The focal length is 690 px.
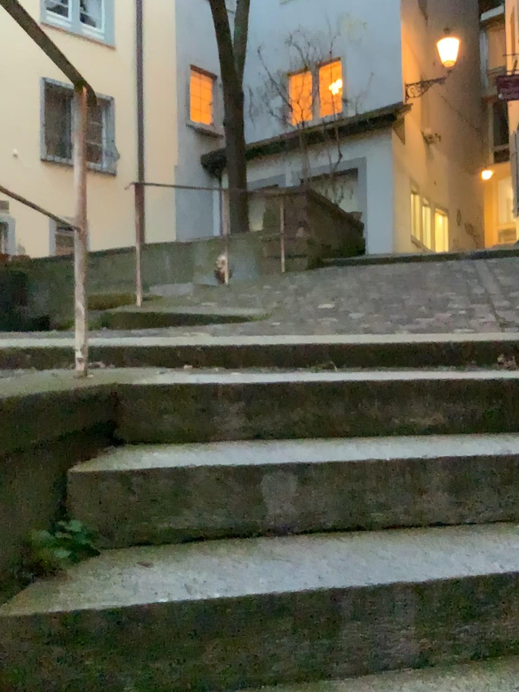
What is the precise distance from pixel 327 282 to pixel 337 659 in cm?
342

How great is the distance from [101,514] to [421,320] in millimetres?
2051

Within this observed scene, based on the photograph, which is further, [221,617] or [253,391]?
[253,391]

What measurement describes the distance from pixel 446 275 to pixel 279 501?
320cm

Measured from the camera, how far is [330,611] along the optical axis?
132 centimetres

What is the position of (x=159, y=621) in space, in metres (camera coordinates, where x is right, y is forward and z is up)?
(-0.18, 1.25, -0.49)

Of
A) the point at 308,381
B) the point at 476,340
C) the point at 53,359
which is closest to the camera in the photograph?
the point at 308,381

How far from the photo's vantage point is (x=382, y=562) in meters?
1.41

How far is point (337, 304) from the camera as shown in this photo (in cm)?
390

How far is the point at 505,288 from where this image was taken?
397cm

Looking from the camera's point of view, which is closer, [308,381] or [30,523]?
[30,523]

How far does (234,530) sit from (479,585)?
1.79ft

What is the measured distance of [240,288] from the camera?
15.2 ft

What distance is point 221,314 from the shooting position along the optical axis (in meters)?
3.90

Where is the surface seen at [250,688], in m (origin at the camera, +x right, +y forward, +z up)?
(-0.02, 1.26, -0.62)

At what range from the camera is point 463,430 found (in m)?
1.97

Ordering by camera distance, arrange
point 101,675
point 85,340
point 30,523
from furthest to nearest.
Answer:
point 85,340, point 30,523, point 101,675

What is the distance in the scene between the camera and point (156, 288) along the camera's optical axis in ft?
15.1

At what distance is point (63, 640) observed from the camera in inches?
47.9

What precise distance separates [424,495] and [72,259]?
1.16 metres

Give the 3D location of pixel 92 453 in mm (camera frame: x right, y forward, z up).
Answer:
(-401, 1666, -256)

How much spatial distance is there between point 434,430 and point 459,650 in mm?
703
